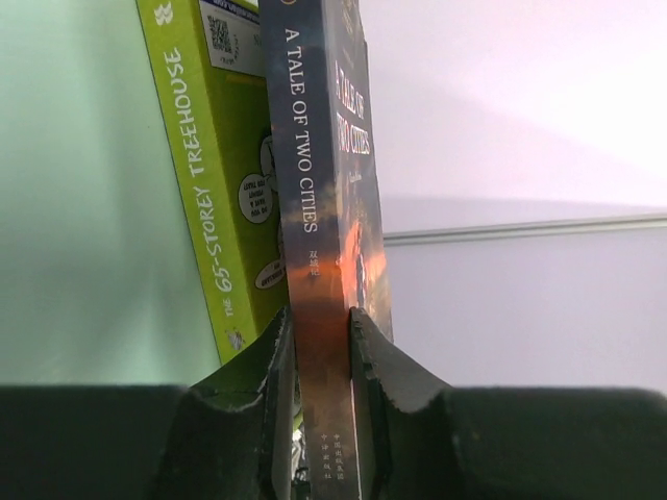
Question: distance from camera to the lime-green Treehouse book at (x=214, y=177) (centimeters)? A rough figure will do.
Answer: around 15 cm

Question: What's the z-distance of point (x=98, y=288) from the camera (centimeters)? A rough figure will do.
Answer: around 12 cm

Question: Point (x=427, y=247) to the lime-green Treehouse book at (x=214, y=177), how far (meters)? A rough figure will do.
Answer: around 0.80 m

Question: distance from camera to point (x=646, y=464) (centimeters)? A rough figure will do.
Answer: around 3 cm

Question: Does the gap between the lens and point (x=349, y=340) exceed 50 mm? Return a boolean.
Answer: true

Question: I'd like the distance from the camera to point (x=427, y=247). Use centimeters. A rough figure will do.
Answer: around 91 cm

